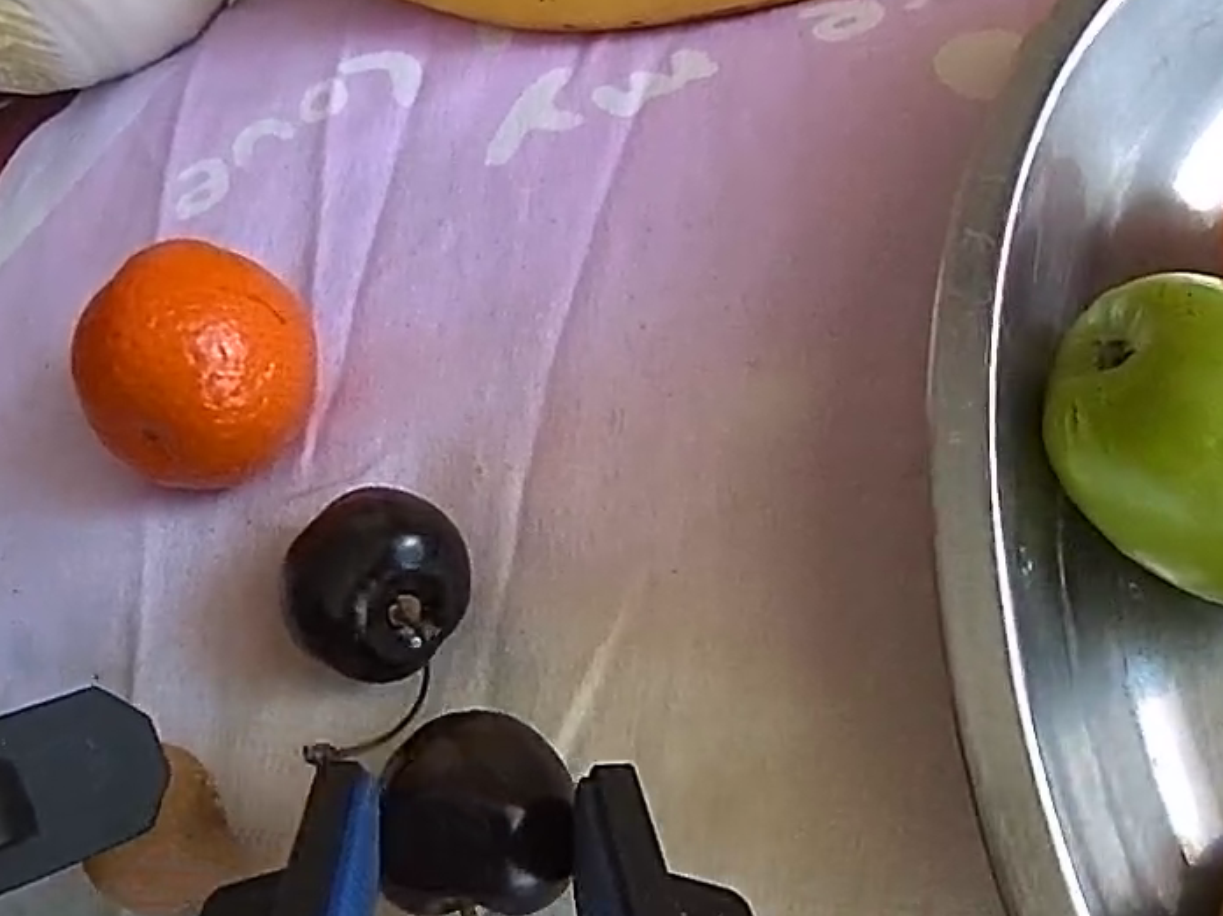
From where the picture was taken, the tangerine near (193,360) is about 15 cm away.
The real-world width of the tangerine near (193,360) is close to 4 cm.
